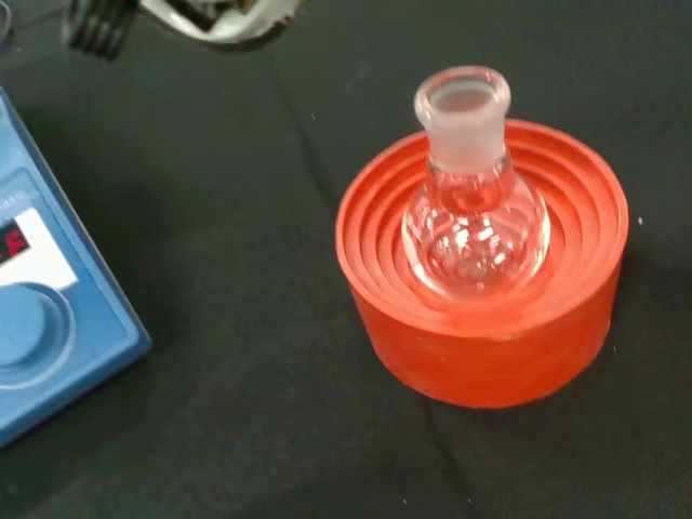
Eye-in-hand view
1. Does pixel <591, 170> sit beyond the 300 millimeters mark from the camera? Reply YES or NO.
NO
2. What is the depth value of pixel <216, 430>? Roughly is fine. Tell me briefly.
Its depth is about 245 millimeters.
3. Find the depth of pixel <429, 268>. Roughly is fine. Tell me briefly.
Approximately 220 millimeters.
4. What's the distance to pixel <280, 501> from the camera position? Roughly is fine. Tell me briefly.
I'd estimate 224 millimeters.
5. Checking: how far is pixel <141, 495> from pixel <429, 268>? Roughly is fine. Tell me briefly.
About 130 millimeters, straight-line.
